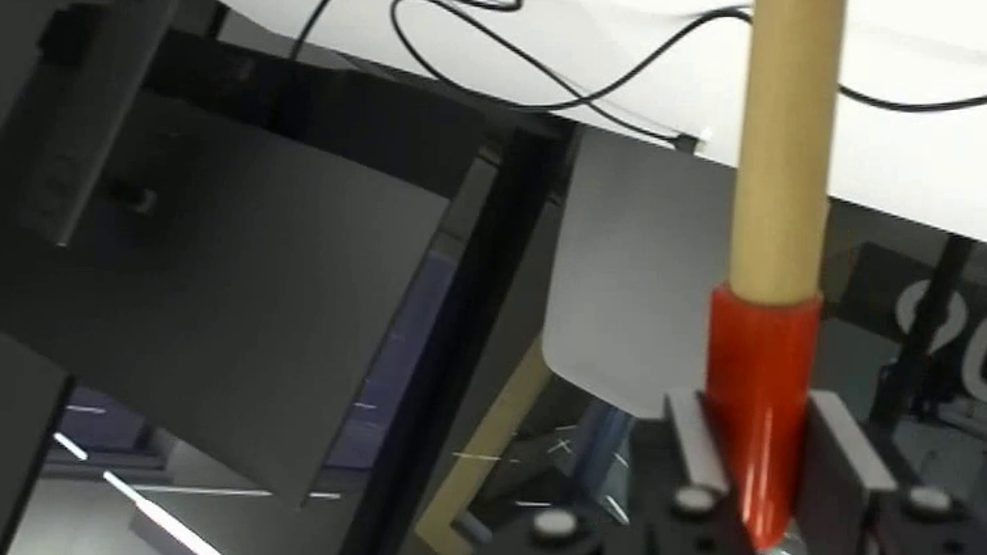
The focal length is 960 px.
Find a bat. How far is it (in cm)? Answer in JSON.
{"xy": [787, 135], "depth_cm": 15.0}
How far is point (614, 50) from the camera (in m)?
0.95
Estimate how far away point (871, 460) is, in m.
0.14
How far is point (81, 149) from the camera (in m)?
0.86
